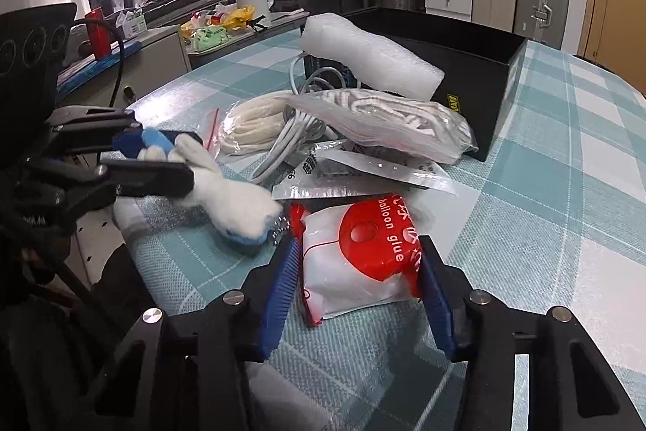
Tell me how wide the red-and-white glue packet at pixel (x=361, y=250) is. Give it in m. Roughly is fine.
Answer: Around 0.05 m across.
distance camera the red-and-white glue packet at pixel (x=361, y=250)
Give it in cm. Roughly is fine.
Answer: The red-and-white glue packet at pixel (x=361, y=250) sits about 11 cm away.
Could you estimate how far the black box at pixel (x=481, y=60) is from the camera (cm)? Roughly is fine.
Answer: Roughly 15 cm from the viewpoint.
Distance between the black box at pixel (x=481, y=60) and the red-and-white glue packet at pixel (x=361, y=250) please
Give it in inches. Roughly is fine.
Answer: I'd say 5 in.
